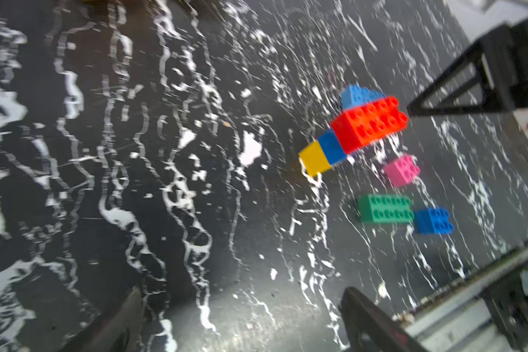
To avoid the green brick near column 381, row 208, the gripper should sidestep left.
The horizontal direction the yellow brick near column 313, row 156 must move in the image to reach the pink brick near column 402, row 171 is right.
